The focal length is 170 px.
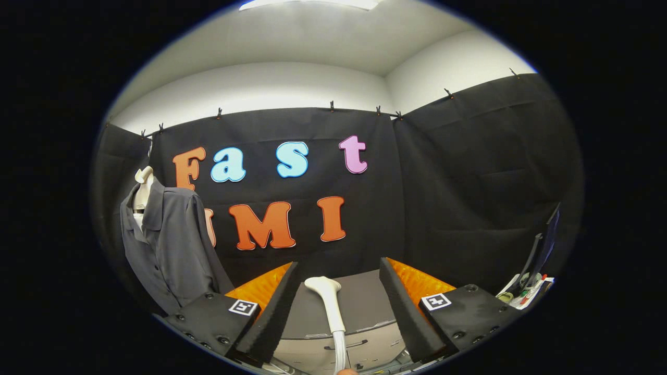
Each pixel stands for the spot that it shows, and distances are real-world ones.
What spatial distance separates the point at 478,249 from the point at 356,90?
1949mm

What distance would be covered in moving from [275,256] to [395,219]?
0.905 m

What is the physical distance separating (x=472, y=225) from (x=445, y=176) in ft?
1.397

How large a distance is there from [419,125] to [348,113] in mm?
578

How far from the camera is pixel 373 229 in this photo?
1.182 m

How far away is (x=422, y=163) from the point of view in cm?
115.7

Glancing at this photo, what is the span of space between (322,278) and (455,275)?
975 mm

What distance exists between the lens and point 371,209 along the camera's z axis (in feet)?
3.903

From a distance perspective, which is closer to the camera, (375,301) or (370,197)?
(375,301)

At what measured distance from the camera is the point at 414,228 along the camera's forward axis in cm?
122.2

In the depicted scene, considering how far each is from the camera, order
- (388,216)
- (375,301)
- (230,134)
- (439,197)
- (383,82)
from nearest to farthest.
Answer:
1. (375,301)
2. (230,134)
3. (439,197)
4. (388,216)
5. (383,82)

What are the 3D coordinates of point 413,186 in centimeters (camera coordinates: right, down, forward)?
(58.6, -7.0, 123.4)

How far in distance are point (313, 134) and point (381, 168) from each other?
0.571 m

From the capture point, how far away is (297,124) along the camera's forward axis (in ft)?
3.406

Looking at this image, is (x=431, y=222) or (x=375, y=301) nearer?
(x=375, y=301)

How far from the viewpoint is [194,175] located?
769mm

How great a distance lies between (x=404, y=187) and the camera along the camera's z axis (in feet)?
4.322

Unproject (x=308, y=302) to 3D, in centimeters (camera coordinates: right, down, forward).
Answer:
(-8.4, 35.0, 38.6)

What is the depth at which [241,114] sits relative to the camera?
35.44 inches

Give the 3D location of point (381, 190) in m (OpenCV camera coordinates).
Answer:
(0.322, -0.031, 1.231)

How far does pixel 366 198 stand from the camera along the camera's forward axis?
46.52 inches

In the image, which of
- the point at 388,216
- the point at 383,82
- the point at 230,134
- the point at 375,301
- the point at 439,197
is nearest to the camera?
the point at 375,301
